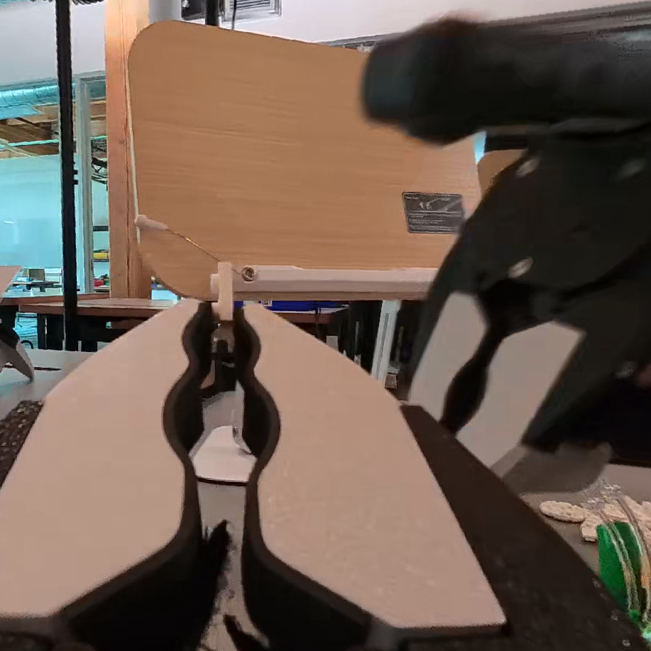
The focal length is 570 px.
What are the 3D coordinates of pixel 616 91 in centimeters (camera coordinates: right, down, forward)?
(8.1, -6.6, 18.8)

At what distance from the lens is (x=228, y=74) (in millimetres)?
483

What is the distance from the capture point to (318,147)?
51.5 centimetres

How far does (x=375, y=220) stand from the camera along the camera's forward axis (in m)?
0.531

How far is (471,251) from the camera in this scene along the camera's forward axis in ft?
0.807

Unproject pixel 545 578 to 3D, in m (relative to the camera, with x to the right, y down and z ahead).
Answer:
(0.025, 0.031, 0.073)

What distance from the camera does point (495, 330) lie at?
23.3 cm

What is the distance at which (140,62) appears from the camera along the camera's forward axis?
0.447 m

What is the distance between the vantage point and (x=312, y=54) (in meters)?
0.533

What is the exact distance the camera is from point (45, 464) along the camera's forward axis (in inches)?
2.98

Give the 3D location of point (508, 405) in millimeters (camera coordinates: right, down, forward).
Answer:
(60, 29, 212)

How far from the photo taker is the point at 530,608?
0.069 metres
